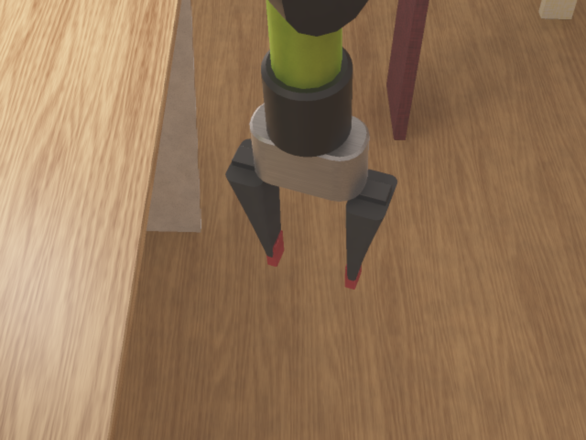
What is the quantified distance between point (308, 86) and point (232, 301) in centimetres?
141.4

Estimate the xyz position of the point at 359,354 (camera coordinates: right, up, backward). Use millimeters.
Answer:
(134, -272, -1791)

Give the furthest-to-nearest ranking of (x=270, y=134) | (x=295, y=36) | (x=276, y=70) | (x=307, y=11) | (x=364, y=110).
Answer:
(x=364, y=110), (x=270, y=134), (x=276, y=70), (x=295, y=36), (x=307, y=11)

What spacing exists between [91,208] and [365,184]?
63.2cm

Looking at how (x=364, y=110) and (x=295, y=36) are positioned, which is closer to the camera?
(x=295, y=36)

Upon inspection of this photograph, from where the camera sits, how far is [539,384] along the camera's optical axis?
5.765ft

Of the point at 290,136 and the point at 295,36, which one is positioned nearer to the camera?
the point at 295,36

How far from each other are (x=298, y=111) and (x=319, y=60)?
0.035 m

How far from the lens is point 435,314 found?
1871mm

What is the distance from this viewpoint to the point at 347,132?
531 millimetres

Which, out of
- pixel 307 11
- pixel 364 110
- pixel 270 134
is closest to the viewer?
pixel 307 11

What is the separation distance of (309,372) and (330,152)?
49.93 inches

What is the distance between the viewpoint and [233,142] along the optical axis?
7.346ft

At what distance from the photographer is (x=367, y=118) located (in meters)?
2.330

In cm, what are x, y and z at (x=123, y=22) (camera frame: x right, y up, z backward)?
(-27.4, 31.9, -142.9)

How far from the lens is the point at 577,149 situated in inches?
89.57

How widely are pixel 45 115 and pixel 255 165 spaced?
76.6cm

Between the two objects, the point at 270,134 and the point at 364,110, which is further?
the point at 364,110

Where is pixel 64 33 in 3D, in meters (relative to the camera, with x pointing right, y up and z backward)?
(-0.362, 0.295, -1.400)

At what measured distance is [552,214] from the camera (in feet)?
6.893

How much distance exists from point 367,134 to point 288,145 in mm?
52

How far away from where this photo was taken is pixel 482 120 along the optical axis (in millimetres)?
2344

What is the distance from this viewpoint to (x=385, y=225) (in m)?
2.054
